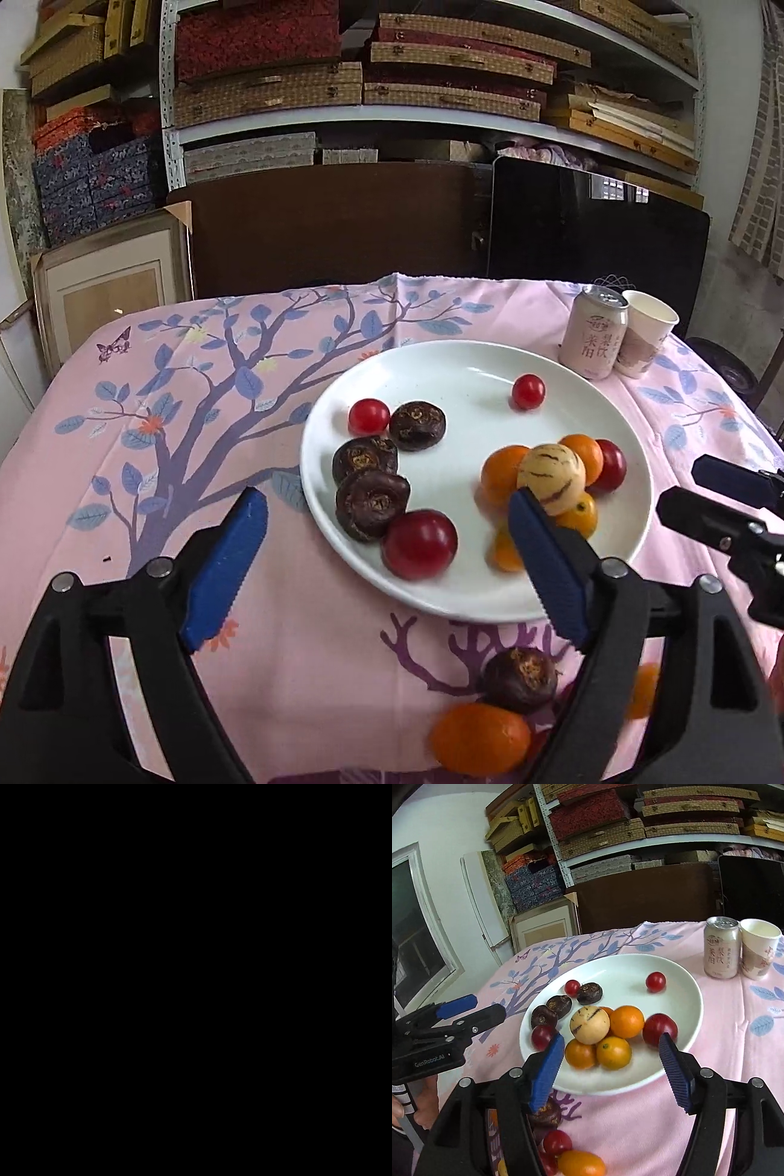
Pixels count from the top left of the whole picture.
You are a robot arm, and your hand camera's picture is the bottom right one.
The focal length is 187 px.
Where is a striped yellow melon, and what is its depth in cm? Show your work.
Location: (590, 1026)
Edges: (574, 1037), (605, 1012)
Apparent span = √((605 − 574)² + (1037 − 1012)²) = 40 px
Real span ≈ 4.0 cm
Depth = focal length × real span / apparent span = 187 × 4.0 / 40 = 18.7 cm
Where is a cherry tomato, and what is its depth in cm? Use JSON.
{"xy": [557, 1142], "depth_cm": 12.3}
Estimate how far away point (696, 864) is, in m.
0.737
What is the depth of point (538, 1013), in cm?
25.3
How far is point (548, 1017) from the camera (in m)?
0.248
